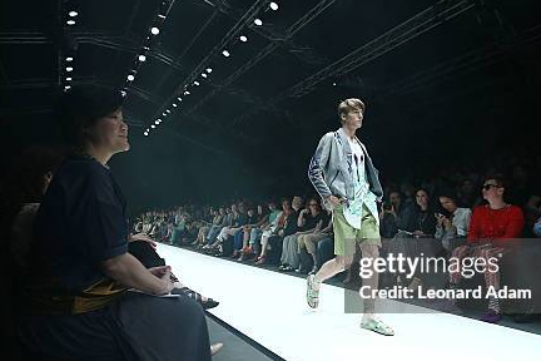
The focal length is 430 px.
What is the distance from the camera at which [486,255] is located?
2.87 metres

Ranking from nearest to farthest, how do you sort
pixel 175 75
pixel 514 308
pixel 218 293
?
1. pixel 514 308
2. pixel 218 293
3. pixel 175 75

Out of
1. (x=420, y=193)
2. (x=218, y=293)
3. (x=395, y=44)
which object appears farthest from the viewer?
(x=395, y=44)

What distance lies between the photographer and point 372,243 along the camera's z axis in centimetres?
249

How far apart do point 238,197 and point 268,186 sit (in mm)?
1089

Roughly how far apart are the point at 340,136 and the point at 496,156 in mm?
5078

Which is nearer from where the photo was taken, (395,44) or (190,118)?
(395,44)

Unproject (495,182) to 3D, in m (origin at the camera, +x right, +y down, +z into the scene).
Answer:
(1.60, 0.01, 3.03)

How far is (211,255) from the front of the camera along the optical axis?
8.50 meters

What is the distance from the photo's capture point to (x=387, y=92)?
28.3ft

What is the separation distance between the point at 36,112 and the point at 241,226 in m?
9.19

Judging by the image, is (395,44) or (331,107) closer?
(395,44)

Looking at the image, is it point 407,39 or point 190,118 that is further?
point 190,118

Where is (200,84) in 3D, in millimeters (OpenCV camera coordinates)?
(-1837, -2526, 11414)

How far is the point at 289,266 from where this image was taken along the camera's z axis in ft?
18.6

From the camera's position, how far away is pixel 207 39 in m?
9.44

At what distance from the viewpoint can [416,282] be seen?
3744mm

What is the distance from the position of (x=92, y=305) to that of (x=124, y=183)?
16.5 m

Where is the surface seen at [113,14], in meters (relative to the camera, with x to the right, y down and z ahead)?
(-3.33, -3.51, 9.20)

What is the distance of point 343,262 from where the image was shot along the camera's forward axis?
2517 mm

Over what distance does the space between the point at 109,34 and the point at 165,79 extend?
2.62m

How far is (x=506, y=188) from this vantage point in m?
3.93

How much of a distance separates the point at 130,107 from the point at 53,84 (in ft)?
10.9
